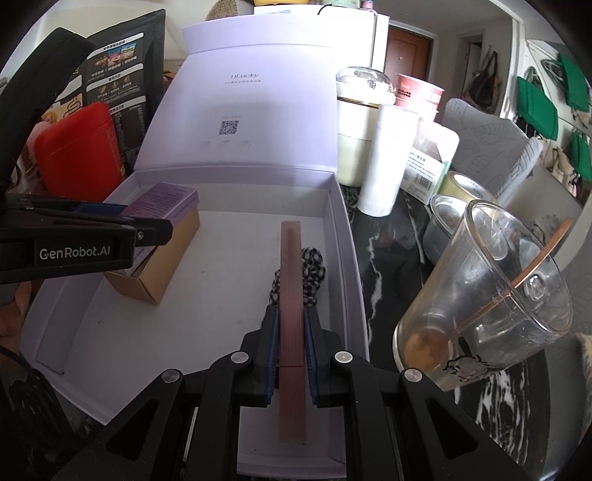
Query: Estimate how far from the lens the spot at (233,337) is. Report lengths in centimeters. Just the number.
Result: 14.5
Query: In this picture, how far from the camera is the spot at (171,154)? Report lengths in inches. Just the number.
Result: 8.0
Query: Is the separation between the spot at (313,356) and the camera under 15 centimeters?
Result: yep
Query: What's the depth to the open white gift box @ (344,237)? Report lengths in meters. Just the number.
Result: 0.150
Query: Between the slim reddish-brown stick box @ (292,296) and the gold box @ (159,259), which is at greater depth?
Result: gold box
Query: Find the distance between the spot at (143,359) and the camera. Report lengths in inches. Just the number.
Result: 4.9
